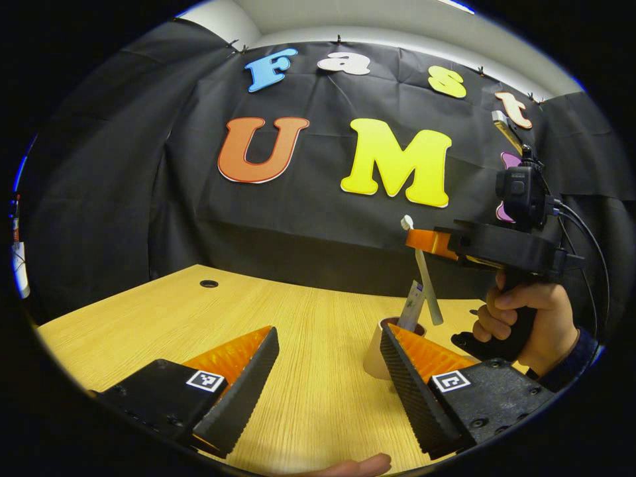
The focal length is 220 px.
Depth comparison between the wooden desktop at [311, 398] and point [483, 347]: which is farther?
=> The wooden desktop at [311, 398] is farther.
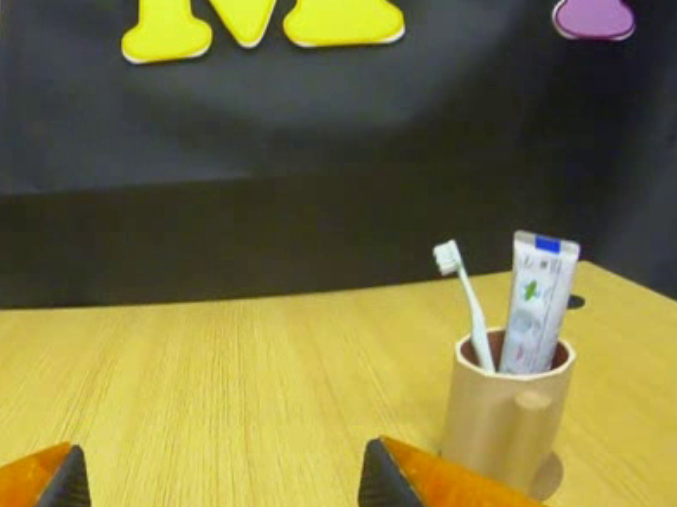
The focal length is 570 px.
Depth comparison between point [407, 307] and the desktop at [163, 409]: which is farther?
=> Point [407, 307] is farther.
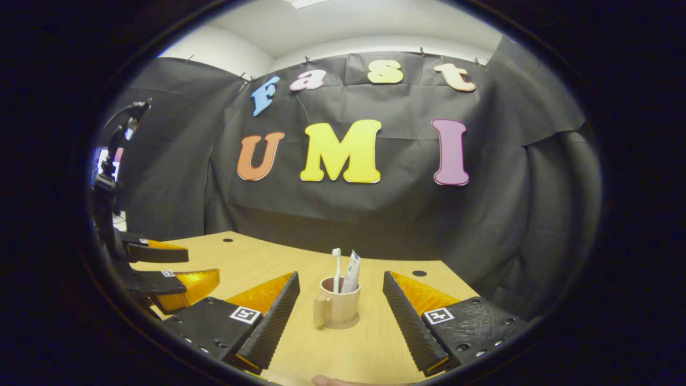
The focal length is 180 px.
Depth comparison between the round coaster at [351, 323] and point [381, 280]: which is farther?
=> Point [381, 280] is farther.
